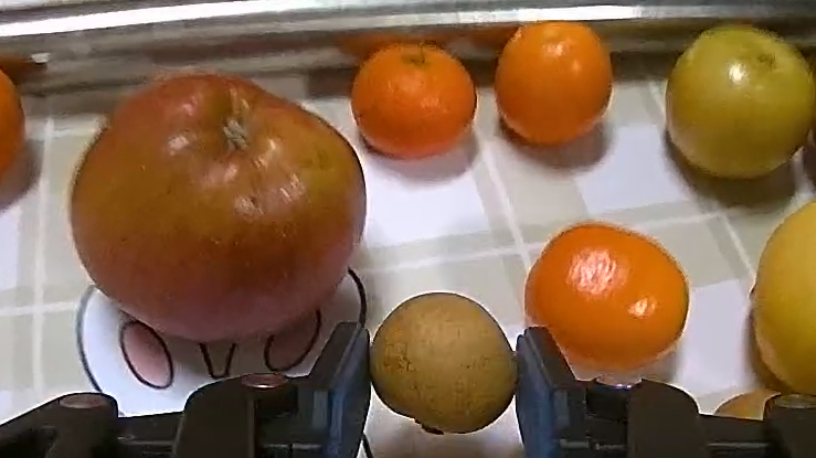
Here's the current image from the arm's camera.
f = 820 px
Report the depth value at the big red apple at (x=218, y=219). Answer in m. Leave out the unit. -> 0.154
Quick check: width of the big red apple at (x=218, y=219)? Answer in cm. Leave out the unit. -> 6.1
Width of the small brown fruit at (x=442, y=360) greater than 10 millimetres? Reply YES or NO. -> YES.
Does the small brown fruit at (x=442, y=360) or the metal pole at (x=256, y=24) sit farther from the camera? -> metal pole
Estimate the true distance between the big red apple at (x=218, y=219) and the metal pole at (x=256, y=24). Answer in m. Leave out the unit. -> 0.088
